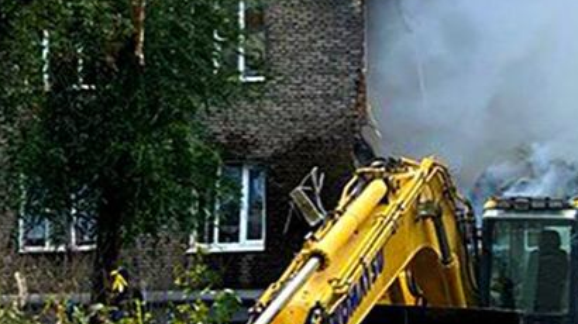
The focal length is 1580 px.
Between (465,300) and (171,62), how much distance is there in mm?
10503

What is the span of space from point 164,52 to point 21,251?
6235 millimetres

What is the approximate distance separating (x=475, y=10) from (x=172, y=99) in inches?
277

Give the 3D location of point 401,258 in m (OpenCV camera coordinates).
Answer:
(0.83, 0.72, 11.70)

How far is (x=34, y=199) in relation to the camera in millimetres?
23741

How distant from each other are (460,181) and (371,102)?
84.6 inches

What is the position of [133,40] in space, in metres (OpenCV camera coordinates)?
(-2.15, -1.69, 22.34)

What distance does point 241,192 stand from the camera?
27257 mm

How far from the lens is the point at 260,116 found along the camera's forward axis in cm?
2756

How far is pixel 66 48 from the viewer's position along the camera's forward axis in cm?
2202

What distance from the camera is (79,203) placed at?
23.7 metres

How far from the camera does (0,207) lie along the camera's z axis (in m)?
25.3

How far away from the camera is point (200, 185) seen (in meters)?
23.9

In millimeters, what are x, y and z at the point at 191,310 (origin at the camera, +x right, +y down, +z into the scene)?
(-919, 1402, 14979)

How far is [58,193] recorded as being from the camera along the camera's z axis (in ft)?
76.7

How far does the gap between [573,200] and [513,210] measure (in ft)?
2.62

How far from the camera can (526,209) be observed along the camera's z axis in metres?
14.0

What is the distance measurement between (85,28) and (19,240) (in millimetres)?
7157
